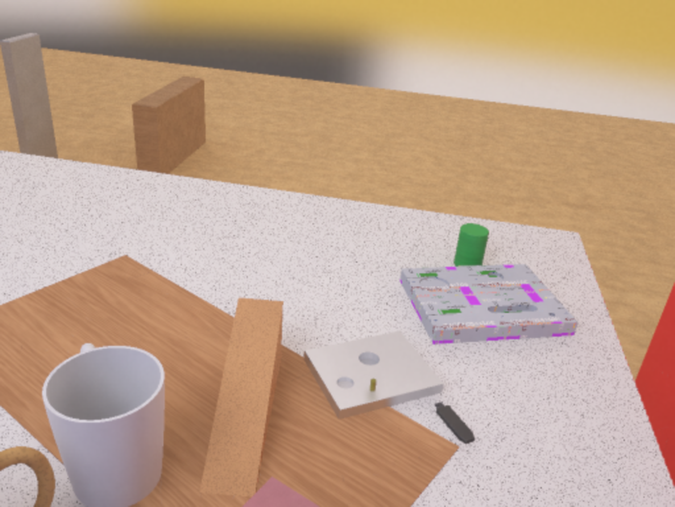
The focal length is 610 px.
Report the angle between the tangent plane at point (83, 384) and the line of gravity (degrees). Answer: 4 degrees
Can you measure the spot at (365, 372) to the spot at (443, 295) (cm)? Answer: 16.3 centimeters
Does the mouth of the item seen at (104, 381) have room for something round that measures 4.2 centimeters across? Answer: Yes
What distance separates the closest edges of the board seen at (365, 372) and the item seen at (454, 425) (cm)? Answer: 1.2 centimeters
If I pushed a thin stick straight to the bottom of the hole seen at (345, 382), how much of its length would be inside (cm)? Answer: 0.4 centimeters
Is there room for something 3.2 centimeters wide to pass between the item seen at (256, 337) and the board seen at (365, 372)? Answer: No
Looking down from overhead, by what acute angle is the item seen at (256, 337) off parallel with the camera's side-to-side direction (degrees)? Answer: 88 degrees
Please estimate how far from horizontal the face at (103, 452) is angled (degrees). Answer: 86 degrees
